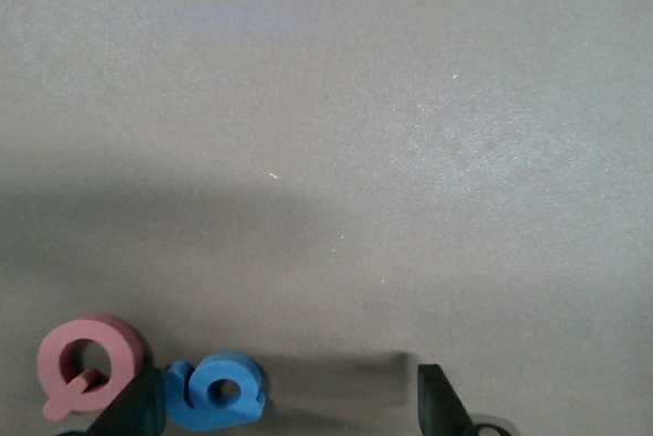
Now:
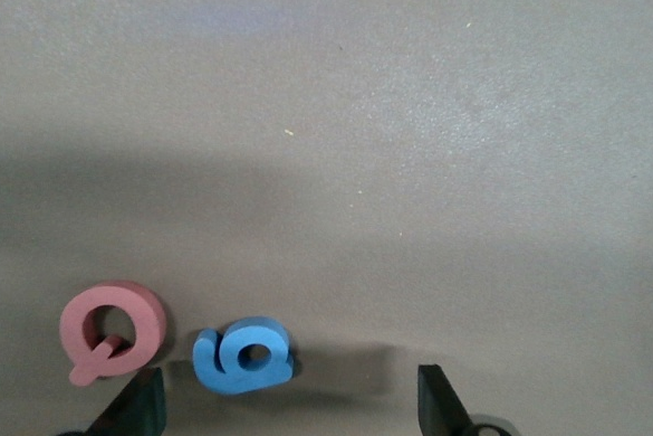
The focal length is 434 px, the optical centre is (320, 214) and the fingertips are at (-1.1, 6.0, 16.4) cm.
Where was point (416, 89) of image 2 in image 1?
[402, 137]
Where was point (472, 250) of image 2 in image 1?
[458, 301]
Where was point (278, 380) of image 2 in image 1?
[248, 418]
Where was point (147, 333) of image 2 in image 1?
[122, 369]
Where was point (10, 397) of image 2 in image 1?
out of view
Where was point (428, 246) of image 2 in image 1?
[411, 294]
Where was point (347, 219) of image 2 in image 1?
[329, 264]
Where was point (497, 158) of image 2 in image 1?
[483, 208]
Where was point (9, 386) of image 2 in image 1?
out of view
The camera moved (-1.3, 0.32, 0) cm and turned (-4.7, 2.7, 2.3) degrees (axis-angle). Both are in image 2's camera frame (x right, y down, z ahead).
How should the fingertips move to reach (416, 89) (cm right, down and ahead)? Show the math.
Same point in image 1: (402, 137)
Lens distortion: small
Without the rotation = (402, 137) rotated by (4.7, -2.7, -2.3) degrees = (378, 98)
Disparity in x = 378 - 416 = -38 px
Pixels from centre = 378 - 320 = 58 px
Depth = (focal length · move right - pixels from centre · move ahead) / disparity = (434 · (-1.3) - 58 · 0) / (-38) = (-564.2 - 0) / (-38) = -564.2 / (-38) = 14.8 cm
Right of the camera = (x - centre x) · depth / focal length = (416 - 320) · 14.8 / 434 = 3.3 cm
Down from the camera = (y - centre y) · depth / focal length = (89 - 214) · 14.8 / 434 = -4.3 cm
Offset = (right, down, depth) - fingertips = (3.3, -4.3, 14.8) - (-1.1, 6.0, 16.4) = (4.4, -10.3, -1.6) cm
If I closed now, would that point be between the fingertips? no
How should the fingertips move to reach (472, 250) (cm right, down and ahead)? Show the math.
Same point in image 1: (458, 301)
Lens distortion: small
Without the rotation = (458, 301) rotated by (4.7, -2.7, -2.3) degrees = (437, 259)
Disparity in x = 437 - 472 = -35 px
Pixels from centre = 437 - 320 = 117 px
Depth = (focal length · move right - pixels from centre · move ahead) / disparity = (434 · (-1.3) - 117 · 0) / (-35) = (-564.2 - 0) / (-35) = -564.2 / (-35) = 16.1 cm
Right of the camera = (x - centre x) · depth / focal length = (472 - 320) · 16.1 / 434 = 5.6 cm
Down from the camera = (y - centre y) · depth / focal length = (250 - 214) · 16.1 / 434 = 1.3 cm
Offset = (right, down, depth) - fingertips = (5.6, 1.3, 16.1) - (-1.1, 6.0, 16.4) = (6.7, -4.7, -0.3) cm
If I closed now, would that point be between the fingertips? no
